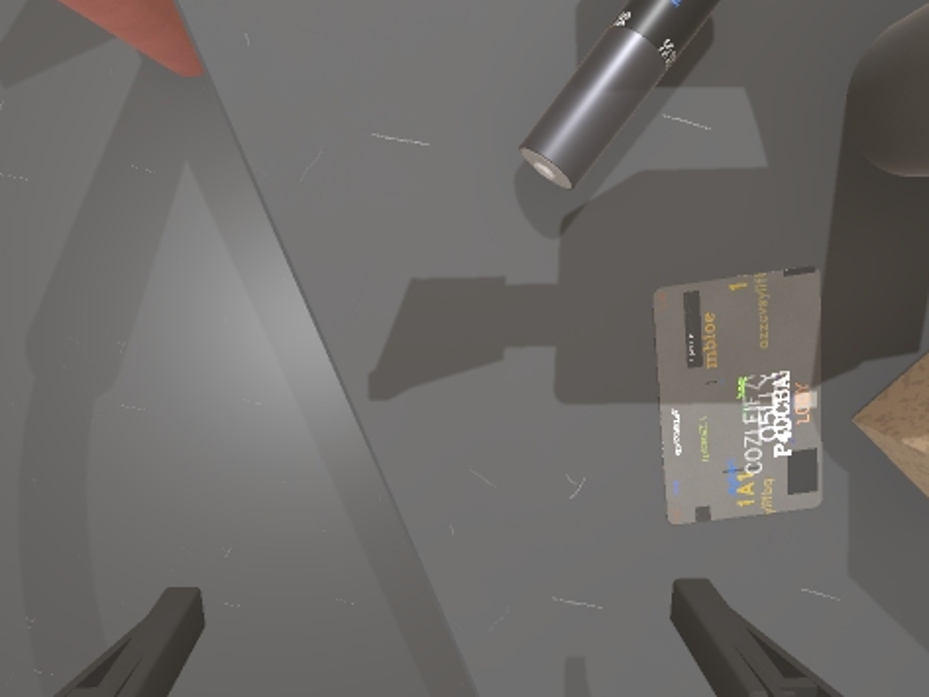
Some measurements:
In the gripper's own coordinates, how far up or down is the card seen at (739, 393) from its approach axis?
up 1.5 centimeters

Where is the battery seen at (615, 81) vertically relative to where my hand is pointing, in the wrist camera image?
up 11.0 centimeters

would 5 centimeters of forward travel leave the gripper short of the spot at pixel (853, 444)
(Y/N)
Y

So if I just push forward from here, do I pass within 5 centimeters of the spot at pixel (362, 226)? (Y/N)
N

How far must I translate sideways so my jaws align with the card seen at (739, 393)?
right 10.5 centimeters

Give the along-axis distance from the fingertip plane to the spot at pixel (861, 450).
8.5 centimeters

